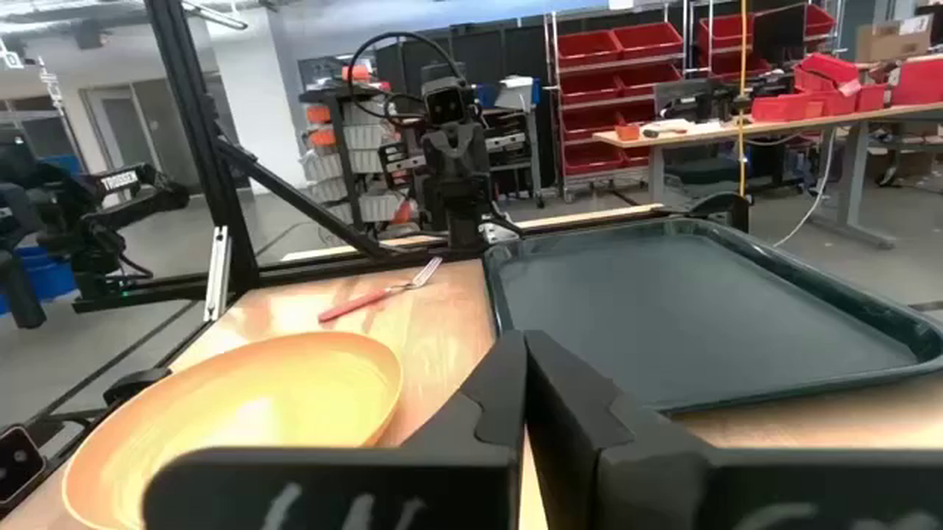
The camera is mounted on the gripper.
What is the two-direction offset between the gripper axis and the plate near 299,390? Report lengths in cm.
17.2cm to the left, 20.5cm down.

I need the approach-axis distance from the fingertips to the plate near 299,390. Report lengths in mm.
Approx. 277mm.

